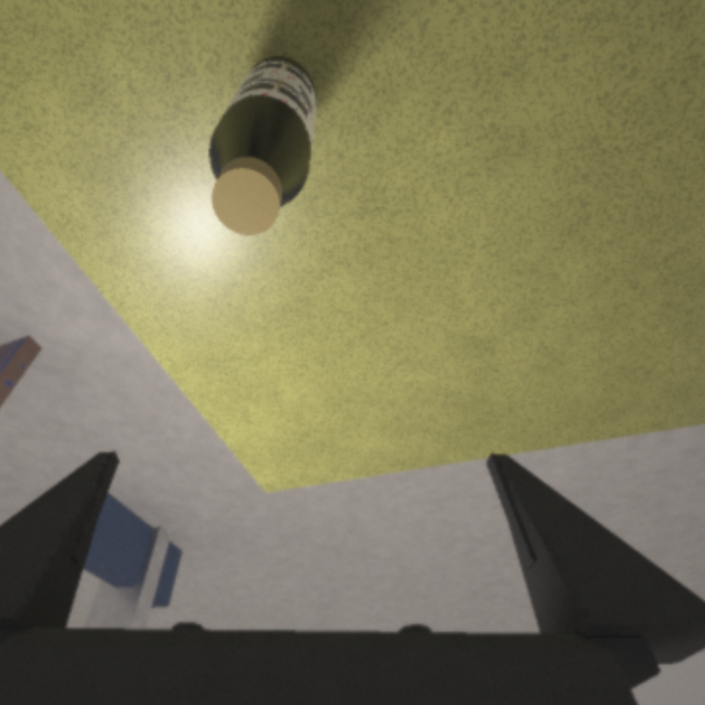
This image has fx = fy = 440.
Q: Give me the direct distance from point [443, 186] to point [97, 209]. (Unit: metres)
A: 0.285m
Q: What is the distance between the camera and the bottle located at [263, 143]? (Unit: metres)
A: 0.204m
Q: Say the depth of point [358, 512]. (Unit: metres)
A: 2.107m
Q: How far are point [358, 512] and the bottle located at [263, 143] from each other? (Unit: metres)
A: 2.094m
